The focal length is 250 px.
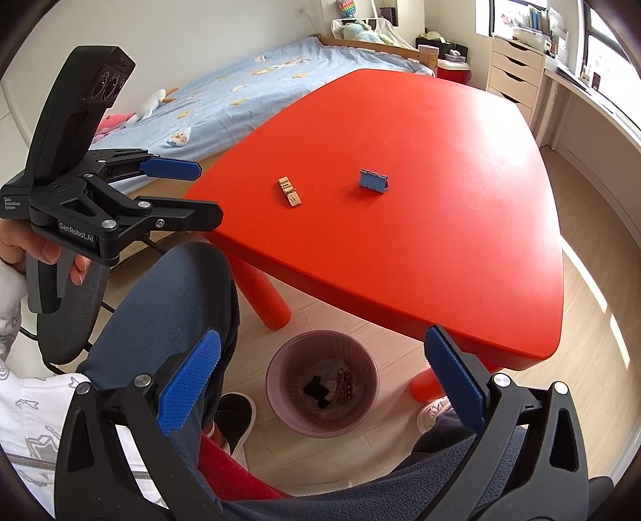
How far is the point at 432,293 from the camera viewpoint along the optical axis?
195 millimetres

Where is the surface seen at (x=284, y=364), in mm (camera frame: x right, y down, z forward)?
(-74, 215, 473)

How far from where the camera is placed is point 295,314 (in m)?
0.71

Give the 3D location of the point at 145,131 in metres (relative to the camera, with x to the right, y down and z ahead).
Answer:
(-0.842, -0.618, 0.845)

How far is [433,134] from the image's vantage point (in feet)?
1.10

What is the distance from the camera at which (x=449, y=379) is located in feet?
0.27

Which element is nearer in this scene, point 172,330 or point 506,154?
point 172,330

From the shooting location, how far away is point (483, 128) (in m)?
0.34

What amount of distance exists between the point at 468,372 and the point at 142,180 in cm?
83.3

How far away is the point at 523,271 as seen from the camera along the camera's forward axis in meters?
0.19

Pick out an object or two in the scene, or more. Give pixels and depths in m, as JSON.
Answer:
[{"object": "clip", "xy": [289, 192], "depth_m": 0.282}]

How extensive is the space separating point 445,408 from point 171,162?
0.64 meters

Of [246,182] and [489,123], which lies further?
[489,123]

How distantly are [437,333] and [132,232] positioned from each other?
147mm

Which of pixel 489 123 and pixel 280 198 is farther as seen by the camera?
pixel 489 123

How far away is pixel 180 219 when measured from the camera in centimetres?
11.2

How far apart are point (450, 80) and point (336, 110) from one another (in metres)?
1.81

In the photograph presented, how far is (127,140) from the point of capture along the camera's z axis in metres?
0.87
